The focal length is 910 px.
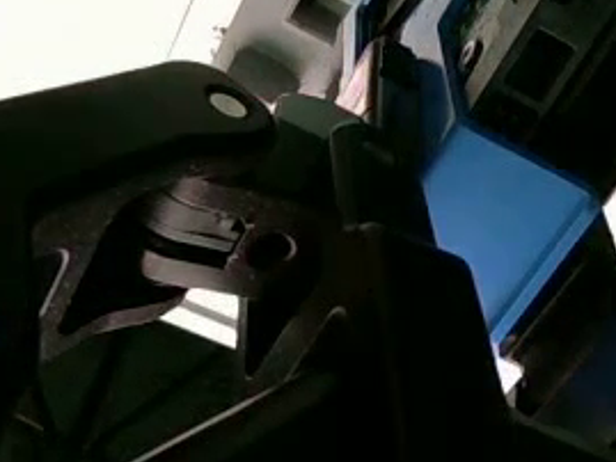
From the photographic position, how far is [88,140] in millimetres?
94

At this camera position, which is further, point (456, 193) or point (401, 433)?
point (456, 193)

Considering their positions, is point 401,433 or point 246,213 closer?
point 401,433

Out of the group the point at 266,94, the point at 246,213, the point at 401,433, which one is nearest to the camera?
the point at 401,433

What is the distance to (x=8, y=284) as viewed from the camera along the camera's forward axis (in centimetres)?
7.7

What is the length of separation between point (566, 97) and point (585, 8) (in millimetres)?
12

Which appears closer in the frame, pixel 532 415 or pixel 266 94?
pixel 532 415

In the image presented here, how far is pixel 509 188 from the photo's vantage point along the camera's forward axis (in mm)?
124

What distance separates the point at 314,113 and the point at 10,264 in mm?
61

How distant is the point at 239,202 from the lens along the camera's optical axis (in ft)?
0.355

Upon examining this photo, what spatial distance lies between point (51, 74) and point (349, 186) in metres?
0.433

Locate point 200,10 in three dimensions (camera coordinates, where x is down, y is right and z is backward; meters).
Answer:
(-0.117, -0.056, -0.481)

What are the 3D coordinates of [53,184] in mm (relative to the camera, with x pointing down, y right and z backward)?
(-5, -24, -88)

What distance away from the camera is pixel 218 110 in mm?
108

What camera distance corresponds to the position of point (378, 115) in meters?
0.137

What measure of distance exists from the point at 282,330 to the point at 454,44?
2.50 inches

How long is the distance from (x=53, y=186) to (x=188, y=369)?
5.148 ft

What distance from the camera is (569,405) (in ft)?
0.393

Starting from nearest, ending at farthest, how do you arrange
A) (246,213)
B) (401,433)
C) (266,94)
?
(401,433)
(246,213)
(266,94)

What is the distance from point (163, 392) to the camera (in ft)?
5.403

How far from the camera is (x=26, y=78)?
511mm

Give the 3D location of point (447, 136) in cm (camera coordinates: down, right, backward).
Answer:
(-1.3, 1.9, -12.3)

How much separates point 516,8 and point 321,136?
1.37 inches
